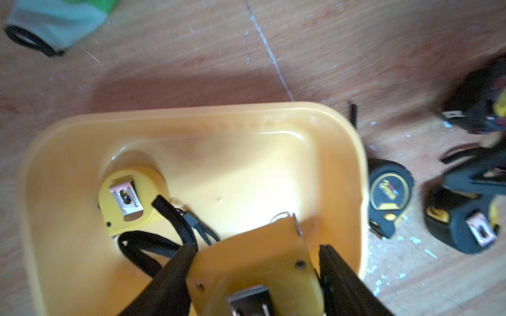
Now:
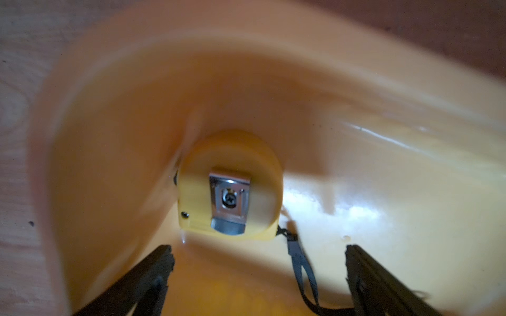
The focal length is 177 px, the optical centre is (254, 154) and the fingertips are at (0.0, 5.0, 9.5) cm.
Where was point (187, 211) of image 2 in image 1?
[109, 221]
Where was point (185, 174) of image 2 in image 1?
[100, 197]
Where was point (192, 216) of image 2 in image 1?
[113, 223]
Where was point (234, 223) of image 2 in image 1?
[136, 212]
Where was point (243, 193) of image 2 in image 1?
[129, 189]
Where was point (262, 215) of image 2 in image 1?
[150, 200]
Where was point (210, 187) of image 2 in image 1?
[114, 197]
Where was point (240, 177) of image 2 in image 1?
[125, 182]
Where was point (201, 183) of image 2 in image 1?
[109, 198]
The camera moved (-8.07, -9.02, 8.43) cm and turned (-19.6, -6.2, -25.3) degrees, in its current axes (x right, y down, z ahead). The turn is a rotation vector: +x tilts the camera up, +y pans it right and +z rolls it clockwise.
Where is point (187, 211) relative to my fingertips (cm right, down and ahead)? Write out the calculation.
Match in image 1: (109, 221)
Lens distortion: small
With the camera's turn undone = (109, 221) rotated by (19.6, 6.2, 25.3) degrees = (139, 99)
Parallax in y = 99 - 211 = -112 px
Pixels from centre = 99 - 154 = -55 px
Depth = (focal length · move down - pixels from centre · move ahead) / parallax = (177 · (-9.02) - (-55) · 8.43) / (-112) = (-1596.54 - (-463.65)) / (-112) = -1132.89 / (-112) = 10.1 cm
Right of the camera ≈ -3.8 cm
Down from the camera ≈ 3.1 cm
From the fingertips = (right, down, depth) - fingertips = (-3.8, 3.1, 10.1) - (0.0, 5.0, 9.5) = (-3.8, -1.9, 0.6) cm
If I closed now, would that point be between the fingertips? maybe
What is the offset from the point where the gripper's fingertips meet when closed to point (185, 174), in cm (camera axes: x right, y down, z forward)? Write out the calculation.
Match in image 1: (100, 197)
Lens distortion: small
With the camera's turn undone = (100, 197) rotated by (19.6, 6.2, 25.3) degrees = (135, 74)
Parallax in y = 74 - 174 = -100 px
Pixels from centre = 74 - 154 = -80 px
Depth = (focal length · move down - pixels from centre · move ahead) / parallax = (177 · (-9.02) - (-80) · 8.43) / (-100) = (-1596.54 - (-674.4)) / (-100) = -922.14 / (-100) = 9.2 cm
Right of the camera = (x - centre x) · depth / focal length = (185 - 254) · 9.2 / 177 = -3.6 cm
Down from the camera = (y - centre y) · depth / focal length = (174 - 154) · 9.2 / 177 = 1.0 cm
From the fingertips = (right, down, depth) - fingertips = (-3.6, 1.0, 9.2) - (0.0, 5.0, 9.5) = (-3.6, -4.0, -0.3) cm
If I closed now, would that point be between the fingertips? no
